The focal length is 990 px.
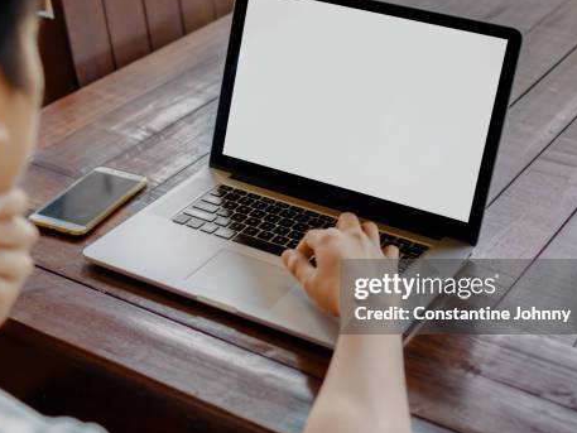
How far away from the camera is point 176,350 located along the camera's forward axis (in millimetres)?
1069

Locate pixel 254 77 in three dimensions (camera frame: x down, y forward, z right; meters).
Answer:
(-0.18, 1.31, -0.05)

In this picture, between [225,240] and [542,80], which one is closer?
[225,240]

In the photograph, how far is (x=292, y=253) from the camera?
114cm

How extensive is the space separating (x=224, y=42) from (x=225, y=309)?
86 centimetres

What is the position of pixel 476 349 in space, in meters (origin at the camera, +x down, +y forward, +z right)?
(0.14, 1.07, 0.20)

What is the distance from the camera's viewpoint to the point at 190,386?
1018 mm

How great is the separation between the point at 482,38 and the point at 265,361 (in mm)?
459

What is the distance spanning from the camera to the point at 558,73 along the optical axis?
1.73 metres

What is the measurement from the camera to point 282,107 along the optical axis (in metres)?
1.29

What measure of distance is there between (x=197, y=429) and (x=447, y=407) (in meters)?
0.27

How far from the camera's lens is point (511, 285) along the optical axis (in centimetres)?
117

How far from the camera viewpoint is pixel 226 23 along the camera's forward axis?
1.94 metres

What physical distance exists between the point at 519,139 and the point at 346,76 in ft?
1.26

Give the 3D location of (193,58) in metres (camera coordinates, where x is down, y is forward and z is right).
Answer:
(-0.29, 1.80, -0.17)

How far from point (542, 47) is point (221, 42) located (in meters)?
0.59

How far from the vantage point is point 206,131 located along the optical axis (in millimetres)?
1533

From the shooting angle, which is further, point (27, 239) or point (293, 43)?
point (293, 43)

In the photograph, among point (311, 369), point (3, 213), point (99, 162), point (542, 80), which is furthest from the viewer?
point (542, 80)

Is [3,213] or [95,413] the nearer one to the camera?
[3,213]

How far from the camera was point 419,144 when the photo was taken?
120 centimetres

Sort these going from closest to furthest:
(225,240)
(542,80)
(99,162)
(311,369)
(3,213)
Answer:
(3,213) → (311,369) → (225,240) → (99,162) → (542,80)

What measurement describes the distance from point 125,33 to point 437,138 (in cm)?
92
